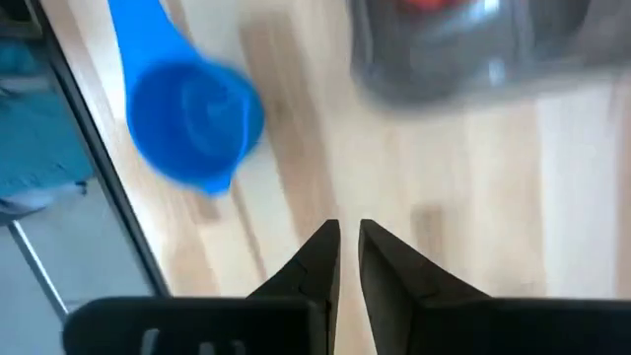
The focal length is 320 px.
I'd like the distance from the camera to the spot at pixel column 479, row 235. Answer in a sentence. From the viewpoint of this photo, the spot at pixel column 479, row 235 is 23.0cm away.
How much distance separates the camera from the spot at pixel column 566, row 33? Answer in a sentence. The camera is separated from the spot at pixel column 566, row 33 by 17.9cm.
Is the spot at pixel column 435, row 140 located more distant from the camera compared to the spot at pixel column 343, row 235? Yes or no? no
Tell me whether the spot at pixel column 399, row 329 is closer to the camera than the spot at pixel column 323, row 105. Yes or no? yes
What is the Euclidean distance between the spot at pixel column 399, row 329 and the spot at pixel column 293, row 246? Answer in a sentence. A straight line from the spot at pixel column 399, row 329 to the spot at pixel column 293, row 246 would be 20.3cm long.
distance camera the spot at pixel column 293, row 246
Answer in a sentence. Looking through the camera, the spot at pixel column 293, row 246 is about 26.5cm away.
